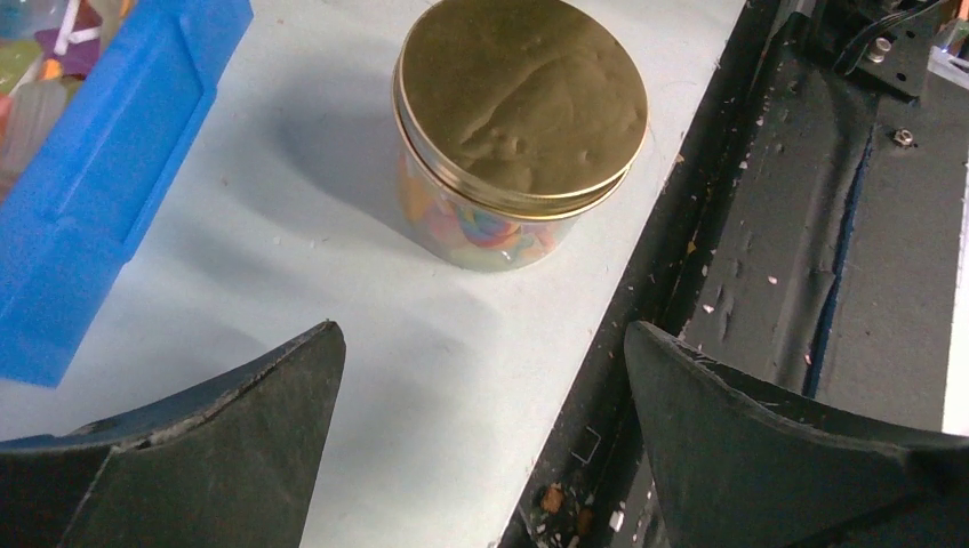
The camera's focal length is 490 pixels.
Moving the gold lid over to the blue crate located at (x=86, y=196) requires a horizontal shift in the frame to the left.
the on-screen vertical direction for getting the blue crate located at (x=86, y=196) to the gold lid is up
